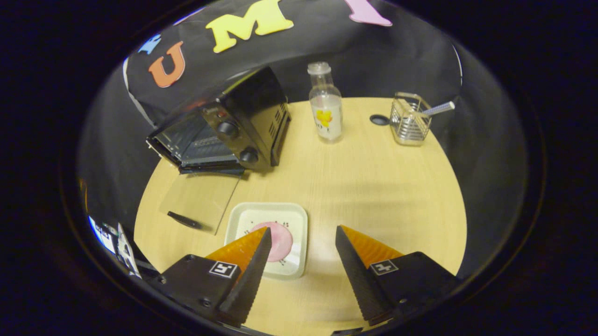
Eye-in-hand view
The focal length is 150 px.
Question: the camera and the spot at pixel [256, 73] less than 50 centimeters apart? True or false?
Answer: true

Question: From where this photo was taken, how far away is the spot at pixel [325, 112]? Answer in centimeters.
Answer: It's about 25.4 centimeters away.

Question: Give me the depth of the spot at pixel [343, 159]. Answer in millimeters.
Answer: Depth: 293 millimeters.

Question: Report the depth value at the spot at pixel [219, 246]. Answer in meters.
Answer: 0.236 meters or so.

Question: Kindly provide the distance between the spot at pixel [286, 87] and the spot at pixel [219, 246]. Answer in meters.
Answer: Approximately 0.615 meters.

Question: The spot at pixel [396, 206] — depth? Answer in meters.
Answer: Depth: 0.207 meters.

